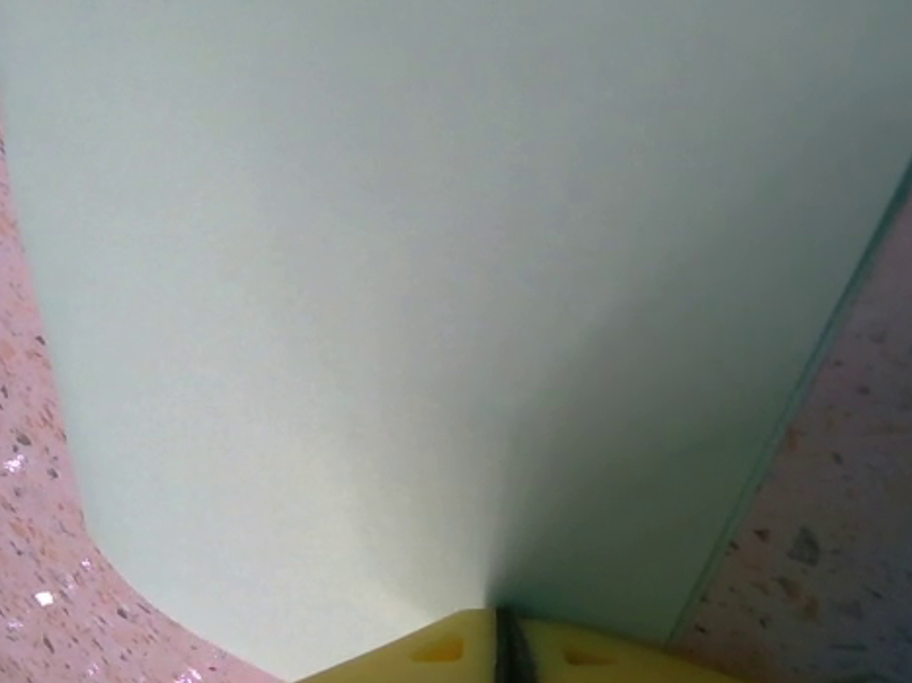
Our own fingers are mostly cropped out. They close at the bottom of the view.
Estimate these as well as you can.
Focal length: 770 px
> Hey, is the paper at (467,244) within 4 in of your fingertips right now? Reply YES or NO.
YES
